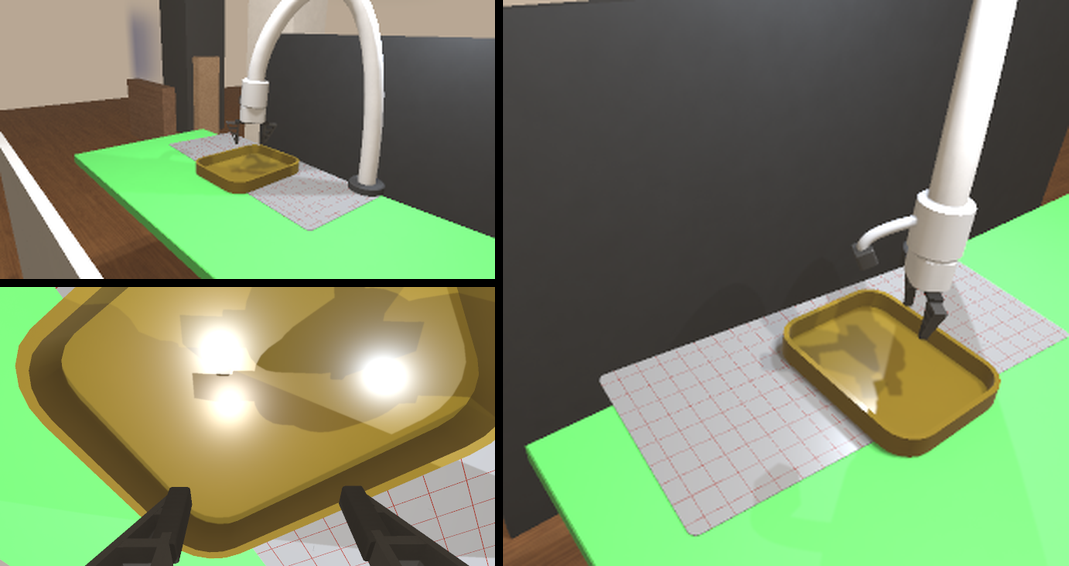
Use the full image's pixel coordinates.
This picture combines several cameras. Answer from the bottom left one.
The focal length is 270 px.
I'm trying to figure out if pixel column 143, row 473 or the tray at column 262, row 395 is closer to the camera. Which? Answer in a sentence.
When pixel column 143, row 473 and the tray at column 262, row 395 are compared by distance to the camera, the closer is the tray at column 262, row 395.

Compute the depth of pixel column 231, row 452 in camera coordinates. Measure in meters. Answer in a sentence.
Pixel column 231, row 452 lies at roughly 0.211 meters from the camera.

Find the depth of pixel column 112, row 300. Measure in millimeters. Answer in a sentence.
Seen from the camera, pixel column 112, row 300 lies at a depth of 165 millimeters.

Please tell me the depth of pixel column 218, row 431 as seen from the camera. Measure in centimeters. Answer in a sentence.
From the viewpoint of this photo, pixel column 218, row 431 is 20.4 centimeters away.

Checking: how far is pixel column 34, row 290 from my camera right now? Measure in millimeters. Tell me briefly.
The depth of pixel column 34, row 290 is 169 millimeters.

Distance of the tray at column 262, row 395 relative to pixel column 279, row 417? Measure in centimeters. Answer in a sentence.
The real-world distance between pixel column 279, row 417 and the tray at column 262, row 395 is approximately 2.1 centimeters.

